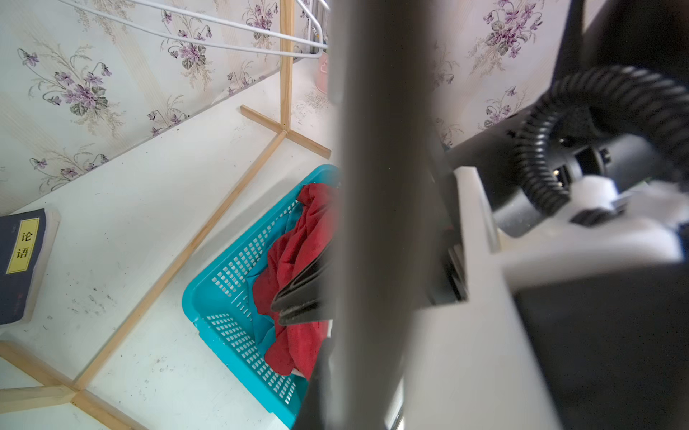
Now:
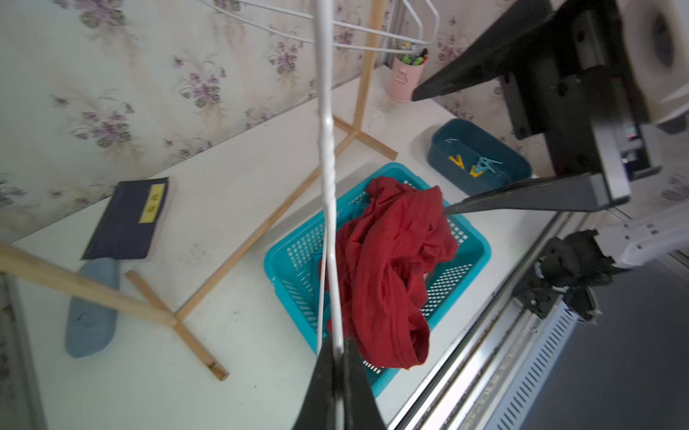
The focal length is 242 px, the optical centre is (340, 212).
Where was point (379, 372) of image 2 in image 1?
hidden
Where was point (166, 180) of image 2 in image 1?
[41, 212]
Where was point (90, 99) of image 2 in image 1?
out of view
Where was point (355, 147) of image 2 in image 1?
[286, 148]
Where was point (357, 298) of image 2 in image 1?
[292, 327]
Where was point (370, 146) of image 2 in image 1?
[303, 145]
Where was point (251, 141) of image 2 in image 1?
[161, 150]
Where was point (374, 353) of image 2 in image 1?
hidden
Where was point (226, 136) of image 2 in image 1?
[126, 146]
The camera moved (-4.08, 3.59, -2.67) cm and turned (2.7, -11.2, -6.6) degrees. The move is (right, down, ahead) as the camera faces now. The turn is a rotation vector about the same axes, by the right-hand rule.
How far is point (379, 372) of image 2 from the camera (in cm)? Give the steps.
Match in image 1: hidden, so can't triangulate
Depth by eye ≈ 35.0 cm
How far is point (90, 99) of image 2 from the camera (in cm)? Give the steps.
Match in image 1: out of view, so can't triangulate
Depth by eye ≈ 46.1 cm
